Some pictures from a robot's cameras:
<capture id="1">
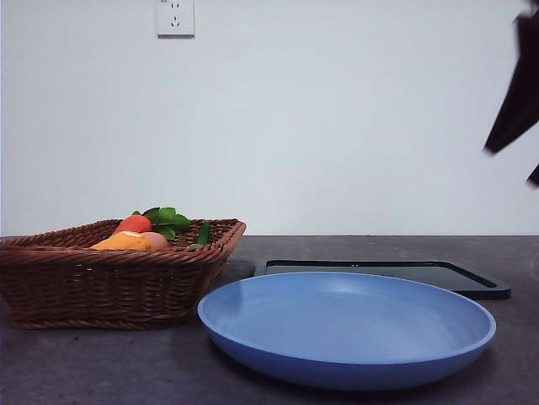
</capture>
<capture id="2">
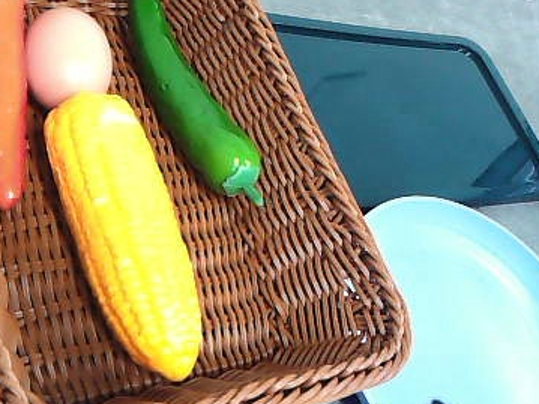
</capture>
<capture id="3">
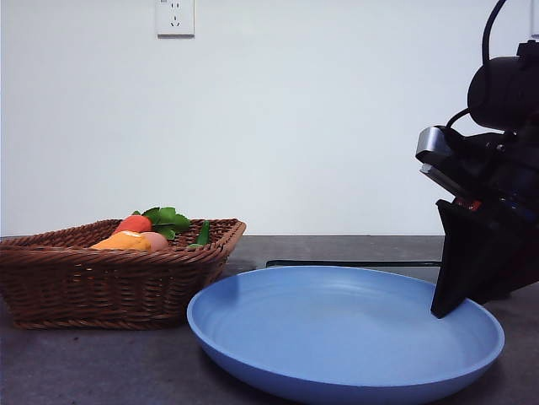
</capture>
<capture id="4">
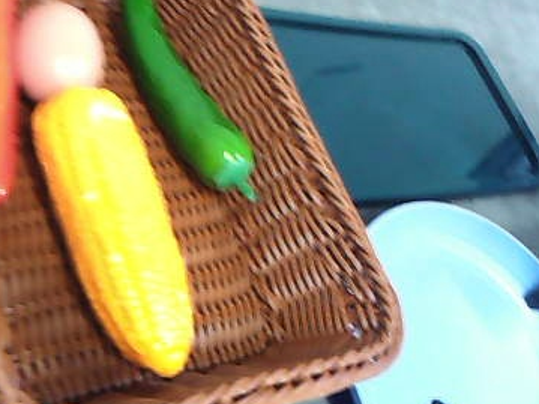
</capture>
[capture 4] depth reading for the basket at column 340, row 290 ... 0.33 metres.
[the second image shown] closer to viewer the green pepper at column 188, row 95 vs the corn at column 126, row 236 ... The corn.
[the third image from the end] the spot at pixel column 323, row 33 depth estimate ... 0.53 metres.
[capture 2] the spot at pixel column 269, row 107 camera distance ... 0.38 metres.
